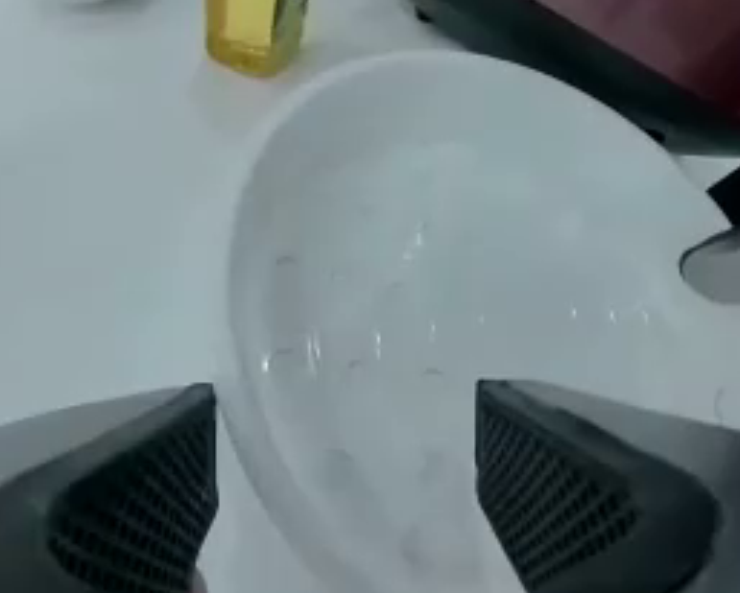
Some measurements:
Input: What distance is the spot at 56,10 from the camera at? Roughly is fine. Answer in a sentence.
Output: From the lens, the spot at 56,10 is about 18 cm away.
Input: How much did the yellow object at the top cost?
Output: The photo doesn't show its price, so I can't tell.
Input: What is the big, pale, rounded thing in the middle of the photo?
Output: It looks like a white or clear plastic dish, tray or shallow basin.
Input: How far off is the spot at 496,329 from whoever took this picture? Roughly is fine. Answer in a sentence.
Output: The photo places the spot at 496,329 at a depth of 17 cm.
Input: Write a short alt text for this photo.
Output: Two dark, ridged gripper fingers reach over a pale rounded container on a white surface, with a yellow object and a dark red and black item behind it.
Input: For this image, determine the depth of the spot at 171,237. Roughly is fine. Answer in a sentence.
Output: From the lens, the spot at 171,237 is about 15 cm away.
